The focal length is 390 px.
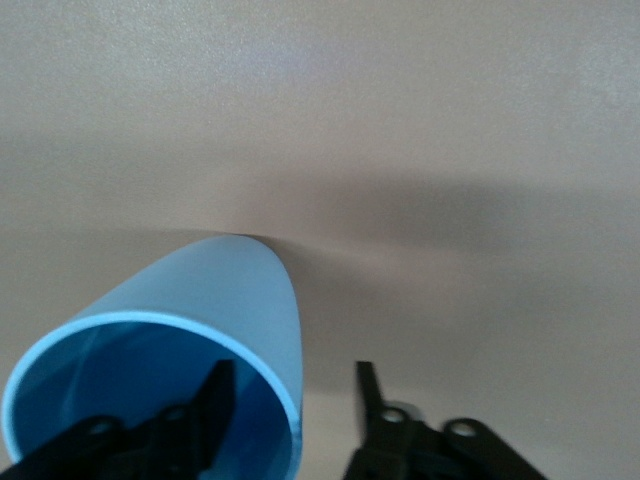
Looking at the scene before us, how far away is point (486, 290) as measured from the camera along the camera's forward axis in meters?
0.203

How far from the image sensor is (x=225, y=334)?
0.322 ft

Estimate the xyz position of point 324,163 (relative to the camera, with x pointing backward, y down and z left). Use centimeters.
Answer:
(-18.3, -3.7, -0.1)

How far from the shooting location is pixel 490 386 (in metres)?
0.221

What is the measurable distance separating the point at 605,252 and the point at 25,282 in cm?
30.1

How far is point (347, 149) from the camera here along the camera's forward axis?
0.181 meters

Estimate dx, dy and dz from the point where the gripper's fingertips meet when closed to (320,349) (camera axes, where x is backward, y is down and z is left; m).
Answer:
(-0.050, 0.000, -0.010)

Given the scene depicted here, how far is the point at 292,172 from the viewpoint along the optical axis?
184mm

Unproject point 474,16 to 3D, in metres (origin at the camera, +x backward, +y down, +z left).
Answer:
(-0.163, -0.096, -0.065)

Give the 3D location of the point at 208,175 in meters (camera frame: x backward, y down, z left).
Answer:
(-0.184, -0.032, 0.054)

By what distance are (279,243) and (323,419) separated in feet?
0.368

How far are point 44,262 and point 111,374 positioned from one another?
3.58 inches

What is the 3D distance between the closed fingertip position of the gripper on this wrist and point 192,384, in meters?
0.048

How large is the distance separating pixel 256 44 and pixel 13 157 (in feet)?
0.417

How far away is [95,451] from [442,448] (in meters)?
0.092

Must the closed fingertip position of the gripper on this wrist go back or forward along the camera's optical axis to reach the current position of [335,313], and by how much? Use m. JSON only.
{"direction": "forward", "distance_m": 0.043}

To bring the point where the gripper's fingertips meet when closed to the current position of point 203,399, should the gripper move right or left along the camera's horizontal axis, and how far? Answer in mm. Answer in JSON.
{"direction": "left", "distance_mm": 29}

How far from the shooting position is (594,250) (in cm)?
19.6

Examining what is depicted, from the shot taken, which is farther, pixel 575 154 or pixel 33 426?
pixel 575 154

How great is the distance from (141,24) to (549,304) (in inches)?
9.42

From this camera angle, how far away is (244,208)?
0.621 feet

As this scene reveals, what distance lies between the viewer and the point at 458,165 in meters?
0.183

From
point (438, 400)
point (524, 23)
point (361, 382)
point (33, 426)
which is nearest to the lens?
point (33, 426)

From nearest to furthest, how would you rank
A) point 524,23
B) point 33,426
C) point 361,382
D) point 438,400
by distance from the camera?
1. point 33,426
2. point 361,382
3. point 524,23
4. point 438,400

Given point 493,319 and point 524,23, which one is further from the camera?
point 493,319

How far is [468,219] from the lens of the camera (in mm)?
191
